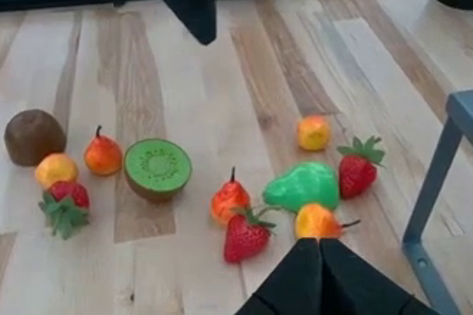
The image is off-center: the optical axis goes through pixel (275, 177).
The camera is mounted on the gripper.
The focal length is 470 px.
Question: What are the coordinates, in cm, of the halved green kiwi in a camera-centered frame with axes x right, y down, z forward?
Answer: (-9.1, -1.1, 36.2)

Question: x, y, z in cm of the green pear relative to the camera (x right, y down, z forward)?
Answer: (2.6, 0.5, 36.9)

